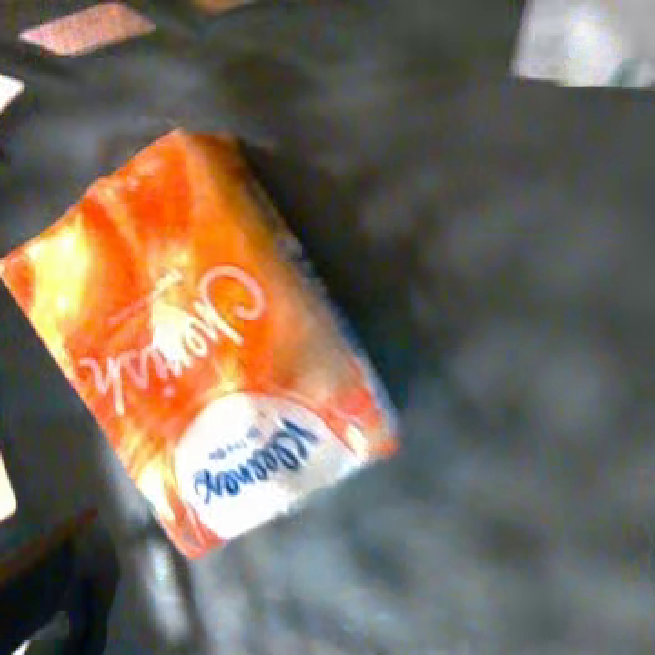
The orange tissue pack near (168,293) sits 59 millimeters from the gripper's fingertips.
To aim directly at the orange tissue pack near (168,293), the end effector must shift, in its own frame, up.
